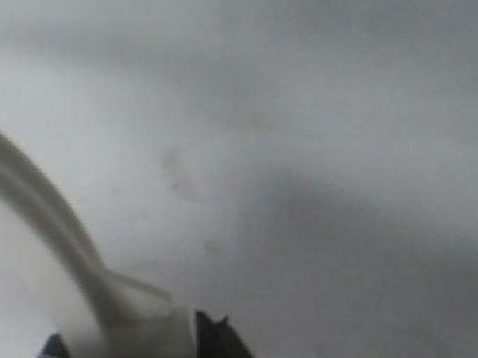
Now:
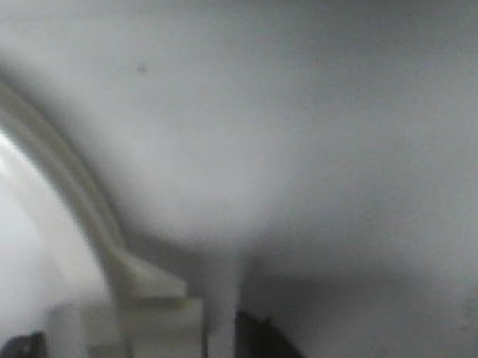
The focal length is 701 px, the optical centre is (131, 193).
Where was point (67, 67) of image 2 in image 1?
out of view
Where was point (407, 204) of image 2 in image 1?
[126, 98]
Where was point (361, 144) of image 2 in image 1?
[102, 59]
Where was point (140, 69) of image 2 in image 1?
out of view
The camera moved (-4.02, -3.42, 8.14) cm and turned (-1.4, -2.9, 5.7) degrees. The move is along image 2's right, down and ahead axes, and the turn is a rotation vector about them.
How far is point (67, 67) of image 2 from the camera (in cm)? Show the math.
Match in image 1: out of view, so can't triangulate
Depth by eye ≈ 11.9 cm
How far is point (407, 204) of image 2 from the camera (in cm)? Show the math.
Match in image 1: (126, 98)
Lens distortion: small
With the camera's turn undone = (126, 98) rotated by (1.4, 2.9, -5.7) degrees = (151, 80)
Parallax in x = 151 - 407 = -256 px
Pixels from centre = 151 - 131 = 20 px
Depth = (focal length × move right - pixels from centre × move ahead) / parallax = (701 × (-4.02) - 20 × 8.14) / (-256) = (-2818.02 - 162.8) / (-256) = -2980.82 / (-256) = 11.6 cm
